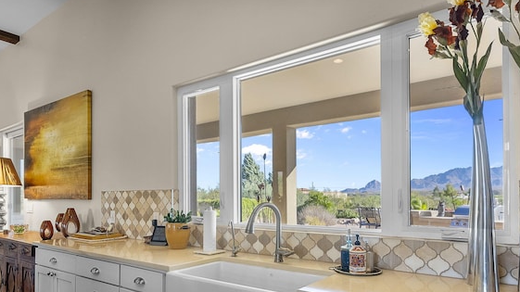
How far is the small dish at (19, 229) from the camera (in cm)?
403.5
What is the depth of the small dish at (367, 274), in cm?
177.4
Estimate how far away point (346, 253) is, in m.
1.83
